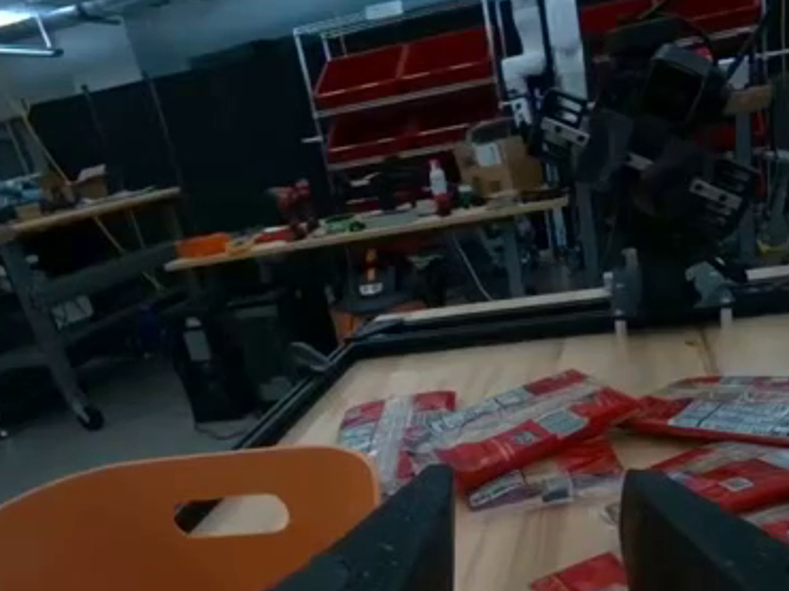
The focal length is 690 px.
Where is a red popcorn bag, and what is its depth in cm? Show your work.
Position in the image: (562, 409)
Endpoints: (441, 459), (610, 388)
Span in pixels = sqrt((610 - 441)^2 + (459 - 388)^2) = 183 px
Actual span ≈ 14.3 cm
Depth = focal length * actual span / span in pixels = 690 * 14.3 / 183 = 53.9 cm
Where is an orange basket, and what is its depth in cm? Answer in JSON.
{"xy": [81, 558], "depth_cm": 32.5}
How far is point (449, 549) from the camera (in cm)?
9.6
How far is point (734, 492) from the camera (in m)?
0.367
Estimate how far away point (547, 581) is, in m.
0.370
